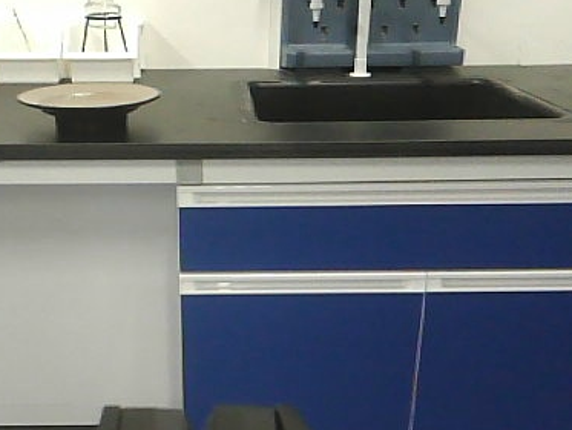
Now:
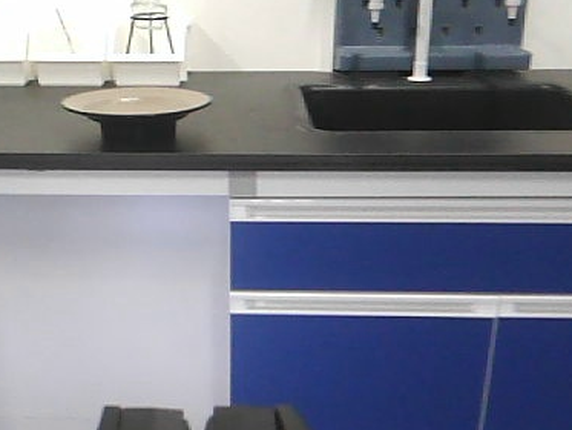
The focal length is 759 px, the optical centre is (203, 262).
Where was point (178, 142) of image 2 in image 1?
[129, 133]
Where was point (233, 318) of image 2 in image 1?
[184, 299]
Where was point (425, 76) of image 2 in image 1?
[365, 71]
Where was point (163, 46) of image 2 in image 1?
[117, 45]
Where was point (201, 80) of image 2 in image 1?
[154, 77]
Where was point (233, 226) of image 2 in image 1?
[182, 212]
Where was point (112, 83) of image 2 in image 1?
[68, 80]
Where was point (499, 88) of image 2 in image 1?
[434, 82]
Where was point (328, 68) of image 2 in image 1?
[276, 65]
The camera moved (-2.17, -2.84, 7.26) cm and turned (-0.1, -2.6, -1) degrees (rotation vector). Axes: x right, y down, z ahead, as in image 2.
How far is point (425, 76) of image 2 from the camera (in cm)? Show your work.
Same point in image 1: (365, 71)
Lens distortion: small
Without the rotation = (365, 71) rotated by (0.1, 2.6, 1) degrees = (405, 71)
Parallax in x = 405 - 425 = -20 px
Pixels from centre = 405 - 203 = 202 px
Depth = (focal length · move right - pixels from centre · move ahead) / parallax = (759 · (-2.17) - 202 · 7.26) / (-20) = (-1647.03 - 1466.52) / (-20) = -3113.55 / (-20) = 155.7 cm
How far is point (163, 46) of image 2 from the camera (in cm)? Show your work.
Same point in image 1: (117, 45)
Lens distortion: small
Without the rotation = (117, 45) rotated by (0.1, 2.6, 1) degrees = (155, 43)
Parallax in x = 155 - 163 = -8 px, too small to triangulate
Estimated depth ≈ 160.7 cm
